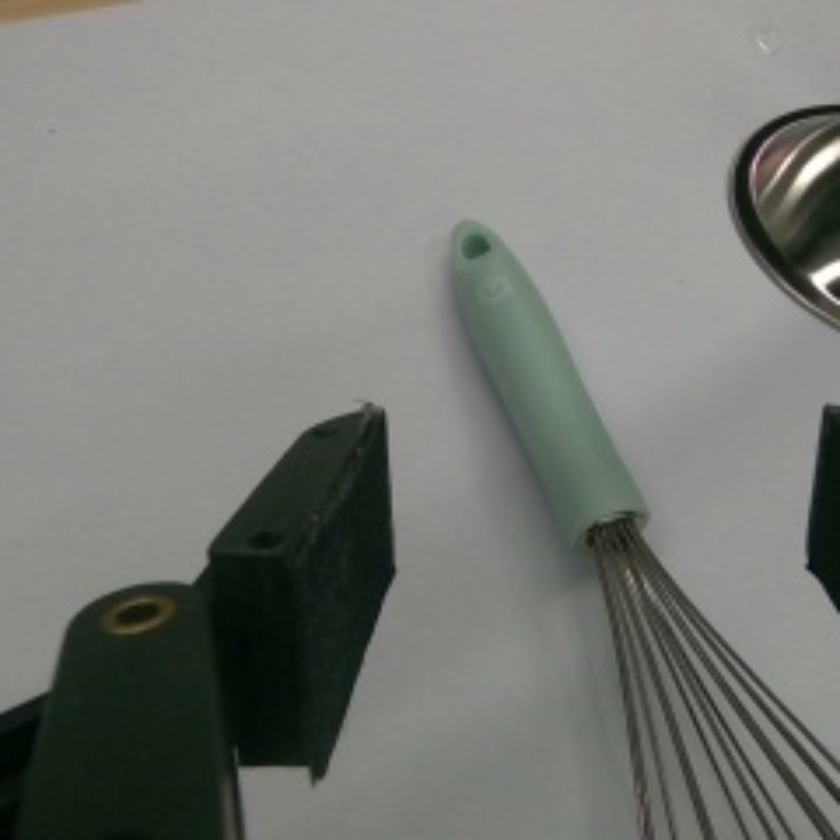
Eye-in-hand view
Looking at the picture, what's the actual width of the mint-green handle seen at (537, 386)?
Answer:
approximately 2.5 cm
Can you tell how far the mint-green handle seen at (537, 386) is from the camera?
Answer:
approximately 21.4 cm
